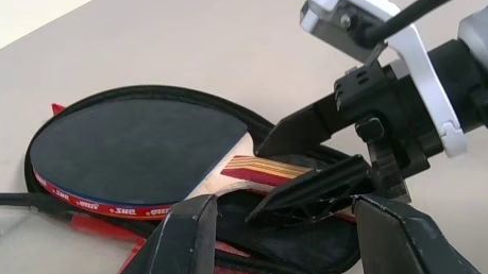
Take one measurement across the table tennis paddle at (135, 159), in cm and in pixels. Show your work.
Actual span ≈ 15.9 cm
Endpoints: (31, 159), (262, 159)
Apparent span = 262 - 31 = 231 px
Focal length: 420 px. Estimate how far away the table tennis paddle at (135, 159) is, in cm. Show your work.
Distance = focal length * actual span / apparent span = 420 * 15.9 / 231 = 28.9 cm
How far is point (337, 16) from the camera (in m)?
0.191
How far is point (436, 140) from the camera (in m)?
0.209
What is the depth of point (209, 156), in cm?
28.8
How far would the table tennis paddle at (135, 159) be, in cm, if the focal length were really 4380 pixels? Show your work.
Distance = focal length * actual span / apparent span = 4380 * 15.9 / 231 = 301.5 cm
